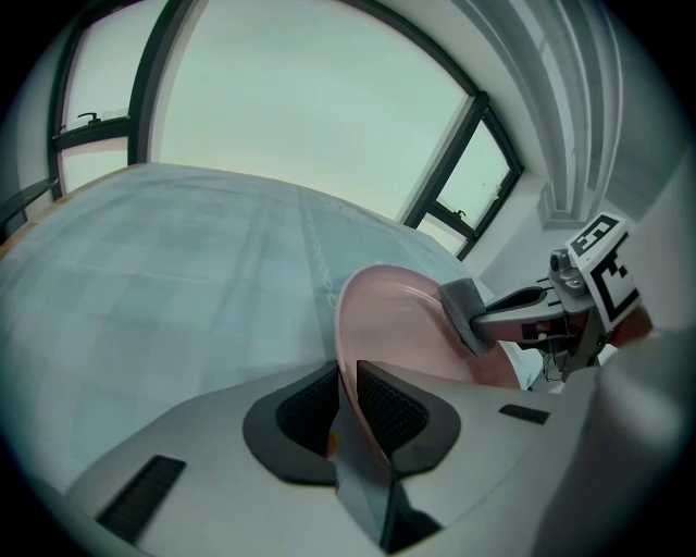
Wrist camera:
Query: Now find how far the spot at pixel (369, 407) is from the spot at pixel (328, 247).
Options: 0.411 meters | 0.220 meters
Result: 0.220 meters
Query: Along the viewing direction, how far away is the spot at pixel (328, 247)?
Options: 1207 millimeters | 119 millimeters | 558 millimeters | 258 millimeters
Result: 258 millimeters
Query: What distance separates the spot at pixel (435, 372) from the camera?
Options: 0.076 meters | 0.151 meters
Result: 0.151 meters
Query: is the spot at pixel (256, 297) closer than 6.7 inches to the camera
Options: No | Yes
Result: Yes
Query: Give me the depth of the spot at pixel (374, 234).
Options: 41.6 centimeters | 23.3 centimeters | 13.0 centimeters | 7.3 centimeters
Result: 41.6 centimeters
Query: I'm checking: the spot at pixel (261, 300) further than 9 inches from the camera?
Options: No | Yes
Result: No
